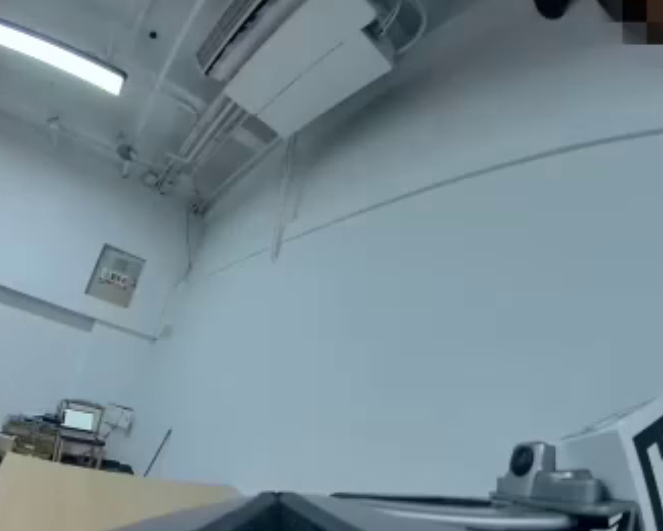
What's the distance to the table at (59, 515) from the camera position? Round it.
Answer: About 0.4 metres.
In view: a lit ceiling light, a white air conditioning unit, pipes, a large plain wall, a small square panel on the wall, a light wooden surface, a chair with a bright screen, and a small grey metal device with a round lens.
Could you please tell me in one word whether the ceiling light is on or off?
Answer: On
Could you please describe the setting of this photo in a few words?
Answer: An indoor room with pale walls
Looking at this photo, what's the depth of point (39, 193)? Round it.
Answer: About 2.3 metres.
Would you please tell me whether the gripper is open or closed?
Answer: It isn't clear from this photo whether the gripper is open or closed.
